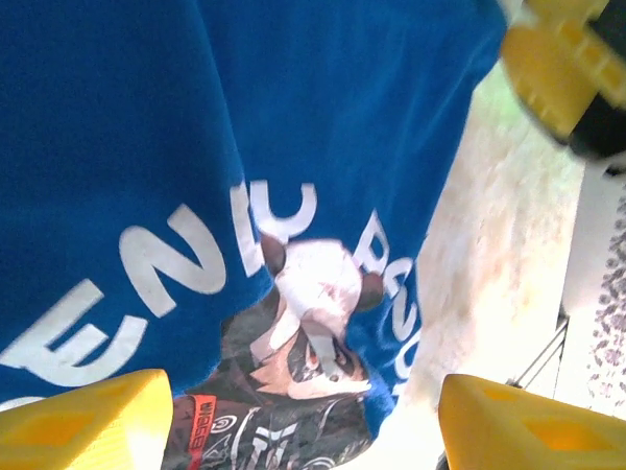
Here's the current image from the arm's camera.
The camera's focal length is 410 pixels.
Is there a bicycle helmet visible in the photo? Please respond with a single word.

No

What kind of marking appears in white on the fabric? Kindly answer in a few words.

Large printed capital letters

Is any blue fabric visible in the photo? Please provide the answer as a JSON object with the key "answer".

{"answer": "yes"}

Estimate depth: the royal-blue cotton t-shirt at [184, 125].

~11.4cm

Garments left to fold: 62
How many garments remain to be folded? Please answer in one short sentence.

There are 62 garments left to fold.

